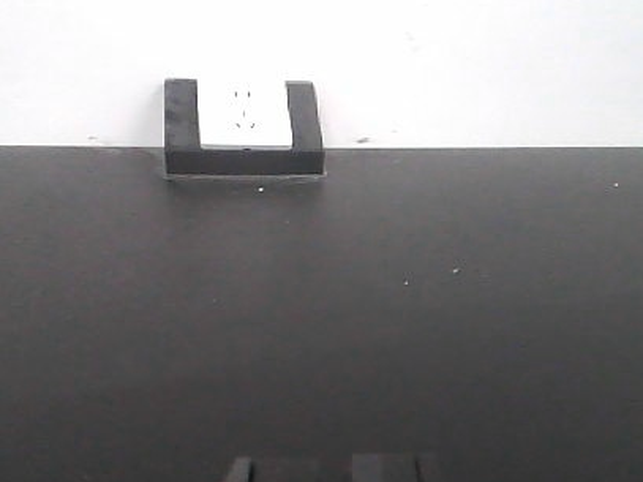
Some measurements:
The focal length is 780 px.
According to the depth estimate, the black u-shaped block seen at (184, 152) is 0.708 metres from the camera.
